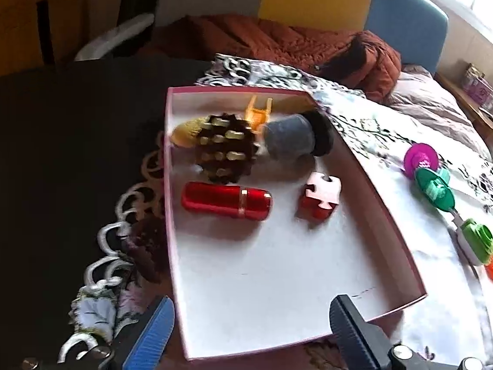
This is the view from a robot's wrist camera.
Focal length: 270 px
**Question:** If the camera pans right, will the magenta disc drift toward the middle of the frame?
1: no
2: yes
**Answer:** 2: yes

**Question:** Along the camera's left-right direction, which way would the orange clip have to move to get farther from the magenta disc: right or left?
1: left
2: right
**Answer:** 1: left

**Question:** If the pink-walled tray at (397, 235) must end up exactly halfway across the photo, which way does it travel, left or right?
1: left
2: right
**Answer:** 1: left

